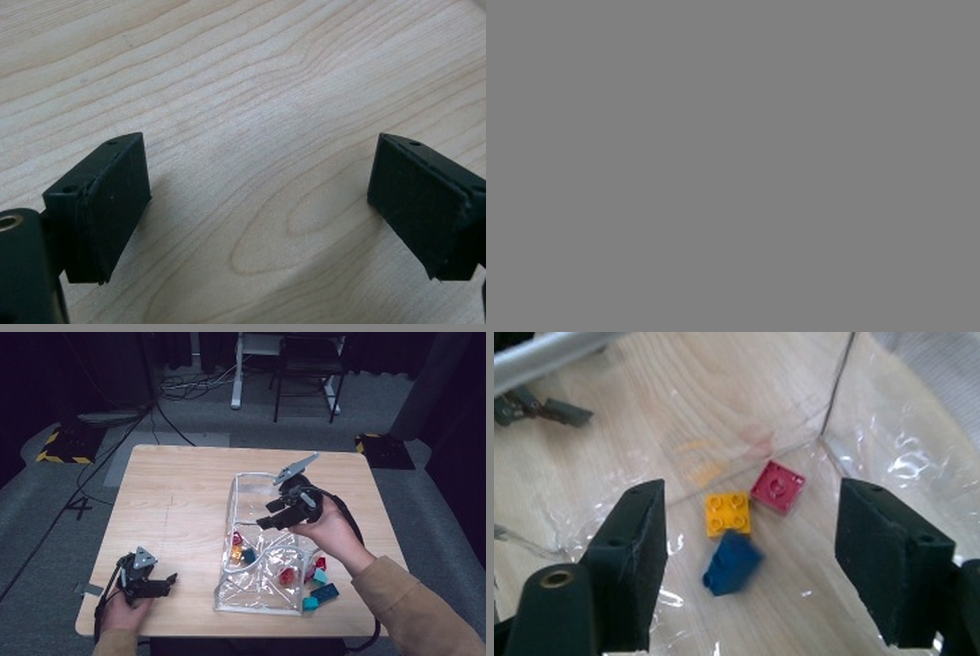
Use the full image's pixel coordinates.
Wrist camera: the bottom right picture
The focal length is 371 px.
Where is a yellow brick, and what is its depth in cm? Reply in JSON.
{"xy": [729, 511], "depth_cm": 27.0}
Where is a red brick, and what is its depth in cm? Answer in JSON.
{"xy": [778, 484], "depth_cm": 28.3}
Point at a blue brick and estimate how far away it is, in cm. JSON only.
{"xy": [732, 563], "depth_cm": 25.6}
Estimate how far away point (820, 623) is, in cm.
25.5
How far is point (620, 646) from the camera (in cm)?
7.5
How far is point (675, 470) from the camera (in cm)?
31.0
